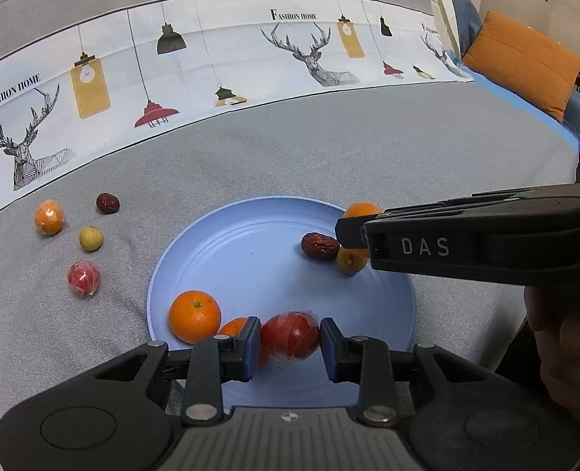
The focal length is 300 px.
What's the camera's distance to point x=55, y=297? Give it in cm. Just the number. 22.0
I need to know which is nearer the camera, point x=430, y=153 or point x=298, y=82. point x=430, y=153
If I'm looking through this camera, how far away is point x=356, y=280? Give it in cm. Just the number. 25.0
Point x=434, y=100 is how far from the camera? Give it in cm. Just the number. 61.1
Compute the depth of point x=365, y=169 in camera coordinates. Give it in cm. Just the number. 37.4
From where this photo was taken, how far away is point x=322, y=1? Give it in cm. Just the number. 59.4
